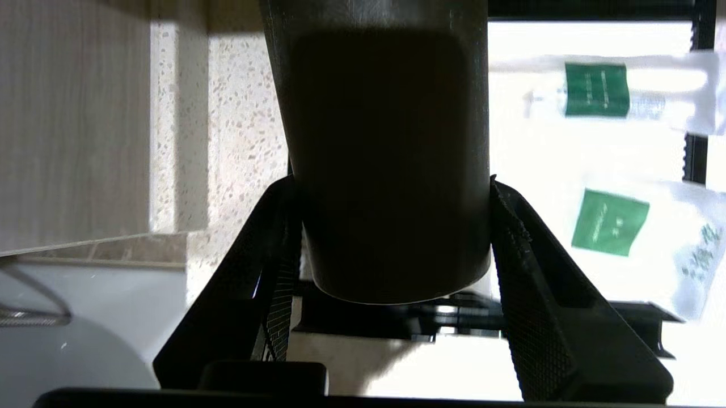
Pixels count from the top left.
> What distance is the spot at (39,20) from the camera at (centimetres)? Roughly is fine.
Roughly 16 cm.
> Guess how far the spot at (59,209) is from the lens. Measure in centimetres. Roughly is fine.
Roughly 18 cm.
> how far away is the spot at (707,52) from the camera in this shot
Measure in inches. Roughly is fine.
Roughly 7 in.
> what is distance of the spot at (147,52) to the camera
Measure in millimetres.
Roughly 231 mm.
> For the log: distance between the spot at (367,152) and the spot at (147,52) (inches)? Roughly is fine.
Roughly 8 in.
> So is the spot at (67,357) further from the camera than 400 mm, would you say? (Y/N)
Y.
